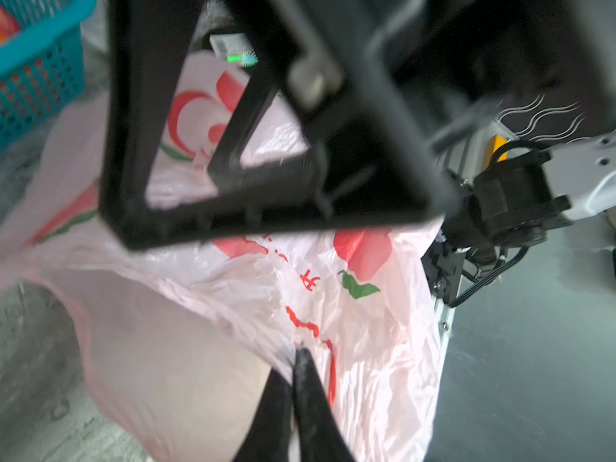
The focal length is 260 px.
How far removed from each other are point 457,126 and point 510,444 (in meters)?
0.456

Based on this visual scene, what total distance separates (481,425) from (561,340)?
20.8 centimetres

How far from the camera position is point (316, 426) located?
0.067 m

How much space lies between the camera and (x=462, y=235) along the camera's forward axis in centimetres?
35.2

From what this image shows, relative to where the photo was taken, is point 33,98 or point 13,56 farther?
point 33,98

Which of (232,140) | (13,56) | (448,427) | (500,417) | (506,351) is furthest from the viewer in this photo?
(506,351)

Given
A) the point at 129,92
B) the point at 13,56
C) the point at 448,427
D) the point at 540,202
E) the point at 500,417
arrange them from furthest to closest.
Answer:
the point at 500,417 → the point at 448,427 → the point at 540,202 → the point at 13,56 → the point at 129,92

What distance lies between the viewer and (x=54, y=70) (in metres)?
0.216

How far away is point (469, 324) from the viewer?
37.7cm

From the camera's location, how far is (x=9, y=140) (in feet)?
0.750

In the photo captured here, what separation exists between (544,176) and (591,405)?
1.226 ft

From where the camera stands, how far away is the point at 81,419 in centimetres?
21.2

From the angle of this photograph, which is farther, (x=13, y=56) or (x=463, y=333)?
(x=463, y=333)

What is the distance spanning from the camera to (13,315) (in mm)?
211

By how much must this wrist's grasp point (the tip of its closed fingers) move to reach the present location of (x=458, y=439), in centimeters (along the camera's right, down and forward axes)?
(18.2, 18.4, 23.2)

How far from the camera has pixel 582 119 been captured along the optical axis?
47.6cm

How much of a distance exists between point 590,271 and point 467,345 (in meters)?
0.340

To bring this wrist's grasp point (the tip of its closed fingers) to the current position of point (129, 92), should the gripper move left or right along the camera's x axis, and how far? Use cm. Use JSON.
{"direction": "left", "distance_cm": 3.0}

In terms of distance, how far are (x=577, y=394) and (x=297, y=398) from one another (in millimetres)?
549

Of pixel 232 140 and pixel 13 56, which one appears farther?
pixel 13 56

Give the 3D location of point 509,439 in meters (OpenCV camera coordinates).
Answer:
(0.252, 0.244, 0.352)

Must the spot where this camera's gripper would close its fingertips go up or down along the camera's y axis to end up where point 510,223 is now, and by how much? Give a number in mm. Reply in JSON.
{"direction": "up", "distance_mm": 54}

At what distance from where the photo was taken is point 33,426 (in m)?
0.202

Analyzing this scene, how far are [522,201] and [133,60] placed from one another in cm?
33.9

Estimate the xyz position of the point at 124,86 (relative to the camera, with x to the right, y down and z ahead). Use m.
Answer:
(-0.036, -0.026, 0.048)

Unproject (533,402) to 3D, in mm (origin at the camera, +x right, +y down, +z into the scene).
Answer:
(305, 216, 380)

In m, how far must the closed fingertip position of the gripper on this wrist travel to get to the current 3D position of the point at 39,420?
0.253
